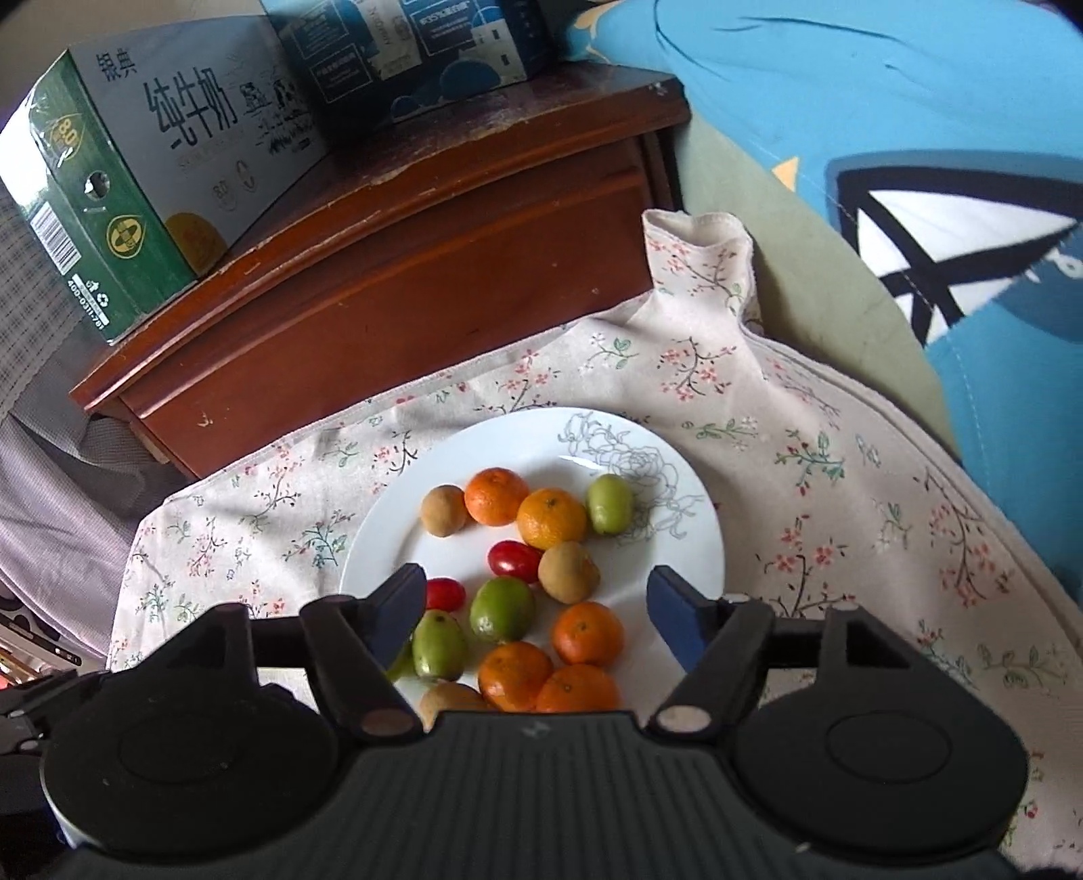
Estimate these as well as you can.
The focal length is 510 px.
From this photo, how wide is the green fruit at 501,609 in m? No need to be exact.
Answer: About 0.03 meters
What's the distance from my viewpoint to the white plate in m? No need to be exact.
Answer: About 0.29 meters
